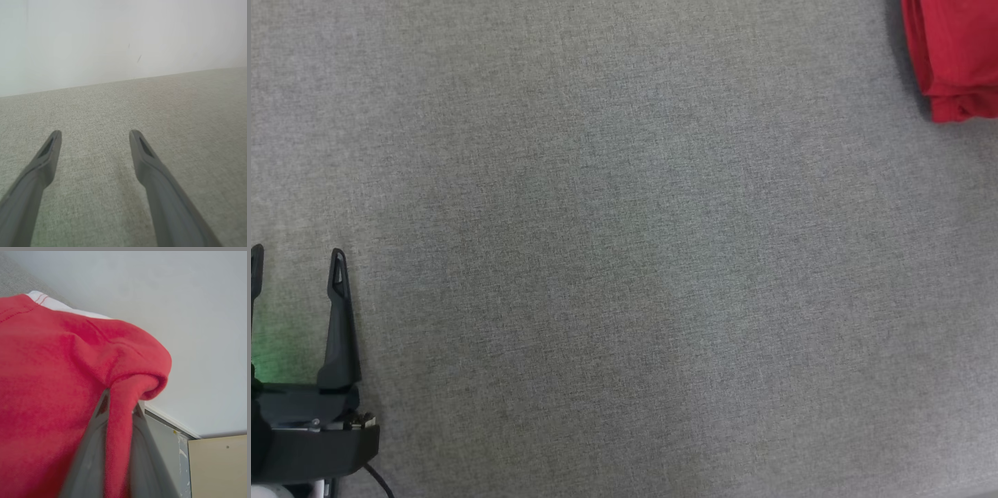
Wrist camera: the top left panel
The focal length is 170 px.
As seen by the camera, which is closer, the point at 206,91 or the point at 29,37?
the point at 206,91

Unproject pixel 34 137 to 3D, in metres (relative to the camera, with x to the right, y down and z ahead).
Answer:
(-0.086, 0.014, 0.148)

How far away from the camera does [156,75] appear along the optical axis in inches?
20.80

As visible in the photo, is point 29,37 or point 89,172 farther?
point 29,37

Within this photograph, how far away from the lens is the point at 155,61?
1.664 ft

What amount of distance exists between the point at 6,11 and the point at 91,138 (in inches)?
14.44

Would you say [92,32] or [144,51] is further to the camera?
[144,51]

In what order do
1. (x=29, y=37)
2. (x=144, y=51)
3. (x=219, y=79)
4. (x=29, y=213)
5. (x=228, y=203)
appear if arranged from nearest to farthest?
(x=29, y=213) → (x=228, y=203) → (x=219, y=79) → (x=29, y=37) → (x=144, y=51)

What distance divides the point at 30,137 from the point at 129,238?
0.122 metres

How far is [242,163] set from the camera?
140 millimetres

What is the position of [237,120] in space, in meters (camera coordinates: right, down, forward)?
(0.118, -0.003, 0.192)

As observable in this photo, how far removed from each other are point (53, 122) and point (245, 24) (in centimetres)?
66.4

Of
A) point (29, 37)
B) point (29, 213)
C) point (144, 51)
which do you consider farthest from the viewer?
point (144, 51)

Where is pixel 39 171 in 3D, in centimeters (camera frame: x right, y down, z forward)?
(-3.8, 2.2, 6.9)

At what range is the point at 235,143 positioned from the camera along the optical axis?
0.524ft

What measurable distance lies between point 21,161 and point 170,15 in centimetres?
50.0

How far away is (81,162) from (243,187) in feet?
0.377

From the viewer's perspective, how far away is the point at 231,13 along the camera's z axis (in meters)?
0.522

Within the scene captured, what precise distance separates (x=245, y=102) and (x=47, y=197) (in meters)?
0.249

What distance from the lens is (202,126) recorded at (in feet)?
0.580

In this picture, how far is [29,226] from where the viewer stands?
57mm

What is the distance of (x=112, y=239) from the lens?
0.284 feet

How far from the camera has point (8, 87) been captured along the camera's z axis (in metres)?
0.376
